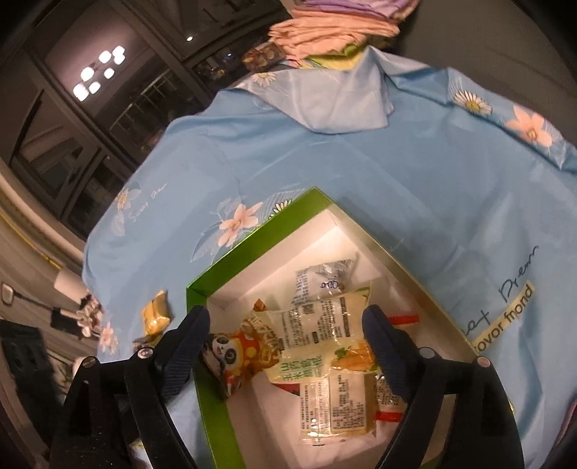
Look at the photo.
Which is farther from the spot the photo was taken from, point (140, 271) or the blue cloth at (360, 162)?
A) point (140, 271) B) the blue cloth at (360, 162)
A
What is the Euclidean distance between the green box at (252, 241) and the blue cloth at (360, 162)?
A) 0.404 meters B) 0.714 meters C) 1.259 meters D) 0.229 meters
D
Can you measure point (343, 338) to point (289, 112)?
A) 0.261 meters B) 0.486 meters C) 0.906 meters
B
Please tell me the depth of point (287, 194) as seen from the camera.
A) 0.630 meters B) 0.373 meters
B
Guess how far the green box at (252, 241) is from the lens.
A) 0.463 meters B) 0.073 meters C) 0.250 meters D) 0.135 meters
C
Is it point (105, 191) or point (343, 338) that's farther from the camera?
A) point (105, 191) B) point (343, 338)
A
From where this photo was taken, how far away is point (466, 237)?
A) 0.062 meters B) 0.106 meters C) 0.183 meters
C
